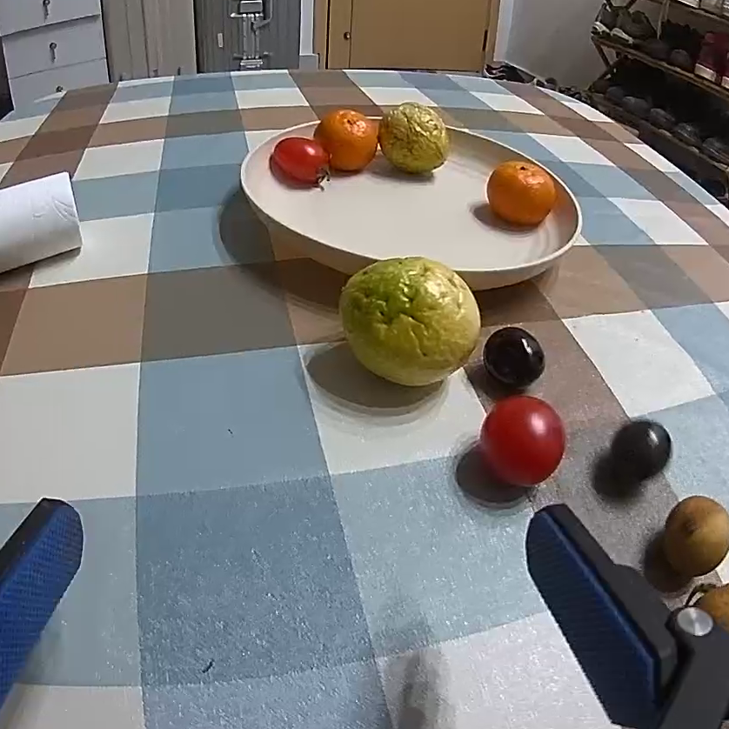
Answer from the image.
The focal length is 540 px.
Of the red tomato located at [523, 434] and the large yellow-green fruit located at [411, 320], the larger object in real life is the large yellow-green fruit.
In the image, the red tomato located at [523, 434] is, relative to the plate located at [372, 214], on the right.
For the red tomato located at [523, 434] to get to the large yellow-green fruit located at [411, 320], it must be dragged across the image to the left.
The vertical direction in the picture that takes the plate located at [372, 214] to the red tomato located at [523, 434] is down.
